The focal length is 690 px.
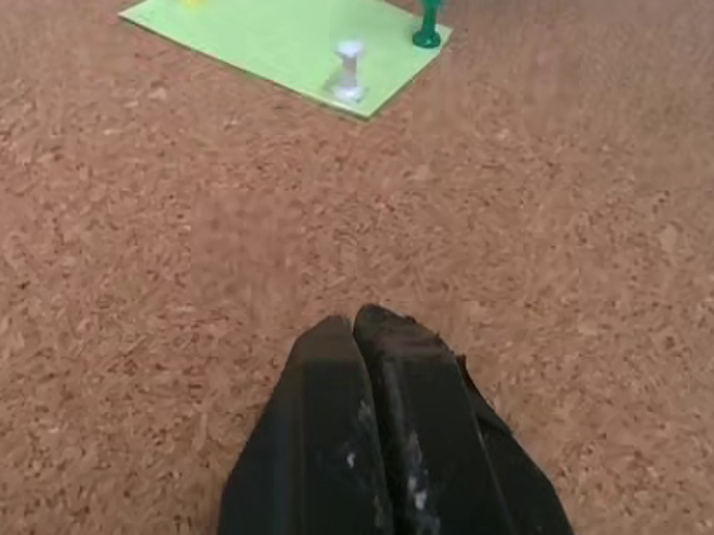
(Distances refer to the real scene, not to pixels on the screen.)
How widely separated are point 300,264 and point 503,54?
9.4 cm

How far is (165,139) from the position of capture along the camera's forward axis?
139 mm

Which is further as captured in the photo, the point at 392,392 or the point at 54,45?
the point at 54,45

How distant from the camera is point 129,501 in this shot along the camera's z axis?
87mm

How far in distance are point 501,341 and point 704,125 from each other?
92 mm

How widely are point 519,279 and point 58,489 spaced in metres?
0.083

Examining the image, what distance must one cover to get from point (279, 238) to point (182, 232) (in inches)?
0.69

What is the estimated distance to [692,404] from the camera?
0.111m

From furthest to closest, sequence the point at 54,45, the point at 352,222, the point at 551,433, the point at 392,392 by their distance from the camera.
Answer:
the point at 54,45
the point at 352,222
the point at 551,433
the point at 392,392

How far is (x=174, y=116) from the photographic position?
0.144 meters

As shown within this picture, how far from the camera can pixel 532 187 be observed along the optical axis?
14.3cm

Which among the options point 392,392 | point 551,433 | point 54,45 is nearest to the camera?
point 392,392

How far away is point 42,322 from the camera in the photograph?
0.104 m

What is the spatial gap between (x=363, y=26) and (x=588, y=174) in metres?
0.072

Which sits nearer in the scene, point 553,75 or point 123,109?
point 123,109

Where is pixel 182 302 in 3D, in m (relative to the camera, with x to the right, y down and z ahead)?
(-0.029, 0.006, 0.111)

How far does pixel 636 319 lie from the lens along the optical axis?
122mm

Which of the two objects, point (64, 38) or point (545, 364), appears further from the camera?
point (64, 38)

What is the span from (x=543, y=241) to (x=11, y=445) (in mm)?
98

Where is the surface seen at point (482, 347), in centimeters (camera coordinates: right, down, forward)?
(2.0, 1.3, 11.3)

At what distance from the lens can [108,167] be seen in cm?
13.1

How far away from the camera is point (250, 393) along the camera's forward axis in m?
0.101

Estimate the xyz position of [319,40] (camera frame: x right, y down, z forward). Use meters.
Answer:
(-0.010, -0.058, 0.173)
